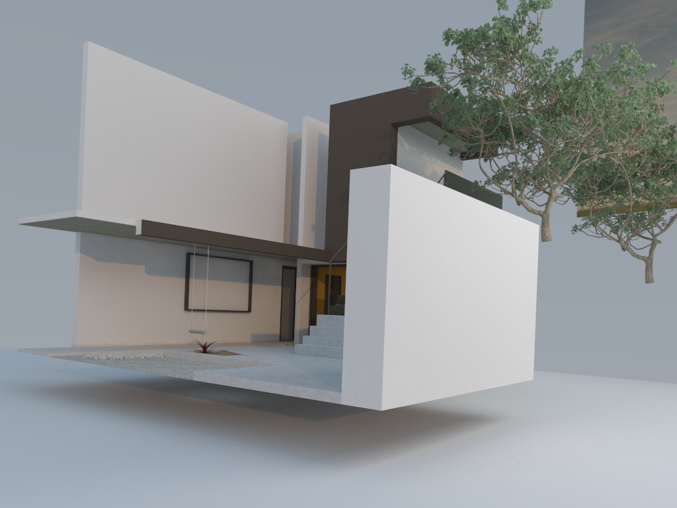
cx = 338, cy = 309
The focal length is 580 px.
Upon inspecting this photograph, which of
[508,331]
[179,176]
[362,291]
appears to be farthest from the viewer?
[179,176]

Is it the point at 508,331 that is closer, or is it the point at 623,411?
the point at 508,331

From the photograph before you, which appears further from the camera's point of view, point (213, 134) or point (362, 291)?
point (213, 134)

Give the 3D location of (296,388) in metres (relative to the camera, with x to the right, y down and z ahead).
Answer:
(-0.45, 0.85, 6.24)

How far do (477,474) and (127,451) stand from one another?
3.64m

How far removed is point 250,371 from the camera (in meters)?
7.50

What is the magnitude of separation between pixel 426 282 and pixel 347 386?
140 centimetres

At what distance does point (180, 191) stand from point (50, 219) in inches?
142

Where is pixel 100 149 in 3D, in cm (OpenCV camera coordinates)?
(-461, -309, 1132)

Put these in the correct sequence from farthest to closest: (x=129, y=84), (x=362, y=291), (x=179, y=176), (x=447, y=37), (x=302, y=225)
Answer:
1. (x=302, y=225)
2. (x=179, y=176)
3. (x=129, y=84)
4. (x=447, y=37)
5. (x=362, y=291)

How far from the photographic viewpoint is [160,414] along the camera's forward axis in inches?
328

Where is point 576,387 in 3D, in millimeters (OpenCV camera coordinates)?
(5581, 1827, 13667)

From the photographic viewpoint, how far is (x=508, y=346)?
318 inches

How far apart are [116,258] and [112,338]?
1597mm

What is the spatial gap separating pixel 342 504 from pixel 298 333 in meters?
10.2

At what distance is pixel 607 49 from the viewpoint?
9.78m

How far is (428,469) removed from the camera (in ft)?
19.5

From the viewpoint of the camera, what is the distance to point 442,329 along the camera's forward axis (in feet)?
21.4

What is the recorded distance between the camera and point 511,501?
5.03 meters

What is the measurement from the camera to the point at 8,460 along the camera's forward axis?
5.69 metres

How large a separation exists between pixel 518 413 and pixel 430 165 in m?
7.17

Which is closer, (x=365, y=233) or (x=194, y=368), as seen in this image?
(x=365, y=233)

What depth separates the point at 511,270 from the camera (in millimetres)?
8075
